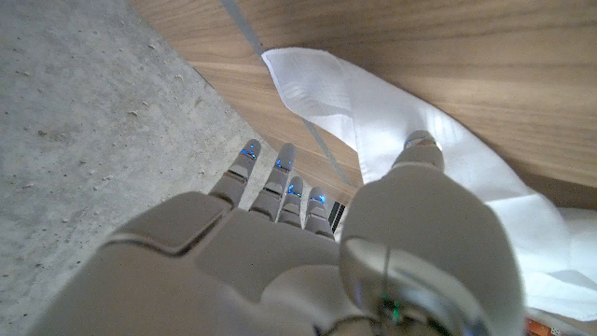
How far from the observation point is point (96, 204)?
295mm

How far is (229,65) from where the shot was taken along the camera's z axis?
0.783 ft

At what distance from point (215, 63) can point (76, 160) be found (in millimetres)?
210

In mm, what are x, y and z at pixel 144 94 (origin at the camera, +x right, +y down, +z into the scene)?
(-205, -99, 282)

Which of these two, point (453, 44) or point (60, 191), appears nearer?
point (453, 44)

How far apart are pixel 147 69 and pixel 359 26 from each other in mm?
285

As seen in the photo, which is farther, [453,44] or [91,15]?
[91,15]

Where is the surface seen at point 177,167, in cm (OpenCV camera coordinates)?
(-20.2, -0.9, 35.7)

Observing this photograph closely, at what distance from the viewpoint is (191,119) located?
34.0cm

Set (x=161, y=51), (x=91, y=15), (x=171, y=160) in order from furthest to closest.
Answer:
(x=171, y=160) → (x=161, y=51) → (x=91, y=15)

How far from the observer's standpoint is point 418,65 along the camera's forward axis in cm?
11.4

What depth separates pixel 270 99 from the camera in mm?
261

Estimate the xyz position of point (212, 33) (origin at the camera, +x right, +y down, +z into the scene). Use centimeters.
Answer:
(-7.9, -12.4, 19.7)

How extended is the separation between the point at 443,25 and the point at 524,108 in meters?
0.060

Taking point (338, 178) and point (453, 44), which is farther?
point (338, 178)

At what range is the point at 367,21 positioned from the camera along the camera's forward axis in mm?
108

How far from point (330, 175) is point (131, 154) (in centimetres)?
32.3

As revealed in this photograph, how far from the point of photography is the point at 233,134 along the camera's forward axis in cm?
40.9

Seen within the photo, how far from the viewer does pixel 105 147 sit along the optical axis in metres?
0.277

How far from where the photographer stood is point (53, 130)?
0.786 feet

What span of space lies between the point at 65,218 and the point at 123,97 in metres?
0.171

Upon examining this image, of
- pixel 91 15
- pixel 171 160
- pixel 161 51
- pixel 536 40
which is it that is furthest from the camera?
pixel 171 160
